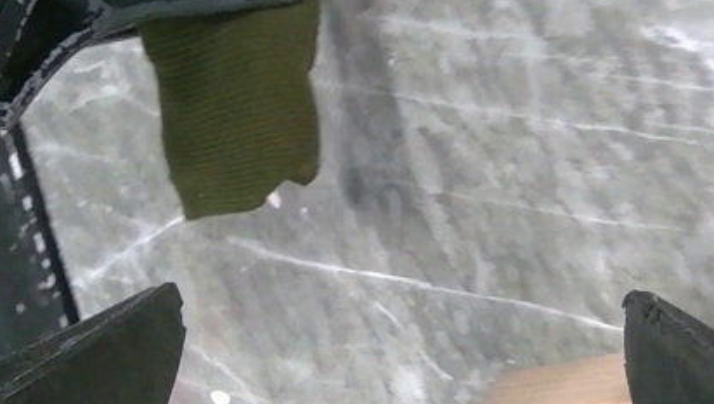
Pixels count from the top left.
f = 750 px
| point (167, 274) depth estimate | 37.3 cm |
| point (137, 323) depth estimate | 13.1 cm |
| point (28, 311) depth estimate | 41.7 cm |
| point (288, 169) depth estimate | 23.9 cm |
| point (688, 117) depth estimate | 25.7 cm |
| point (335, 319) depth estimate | 33.5 cm |
